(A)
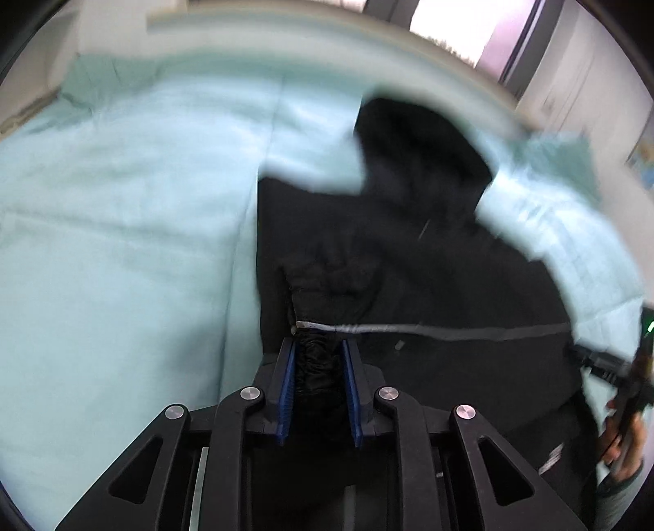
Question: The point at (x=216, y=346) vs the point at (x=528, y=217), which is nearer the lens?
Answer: The point at (x=216, y=346)

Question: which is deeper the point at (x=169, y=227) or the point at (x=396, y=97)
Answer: The point at (x=396, y=97)

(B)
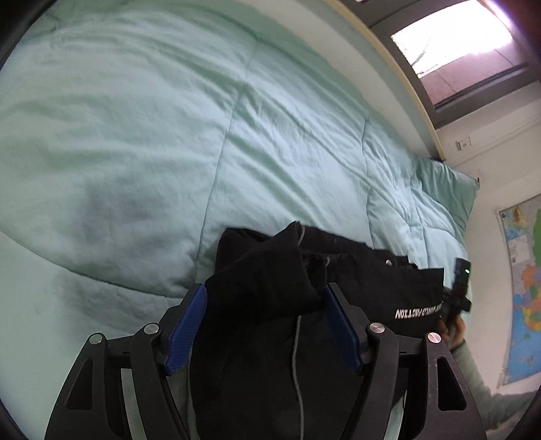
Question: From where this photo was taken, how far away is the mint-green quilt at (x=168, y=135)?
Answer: 7.1 in

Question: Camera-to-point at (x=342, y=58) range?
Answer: 16.9 in

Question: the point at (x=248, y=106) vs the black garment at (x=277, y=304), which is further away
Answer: The point at (x=248, y=106)

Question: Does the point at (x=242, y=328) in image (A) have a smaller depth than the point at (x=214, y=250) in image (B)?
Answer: Yes

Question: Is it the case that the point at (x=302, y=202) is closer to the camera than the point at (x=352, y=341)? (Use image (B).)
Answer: No

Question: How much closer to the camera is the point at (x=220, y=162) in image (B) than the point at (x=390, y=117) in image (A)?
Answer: 3.3 in

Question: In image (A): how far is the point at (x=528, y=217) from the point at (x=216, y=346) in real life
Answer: 25.6 in

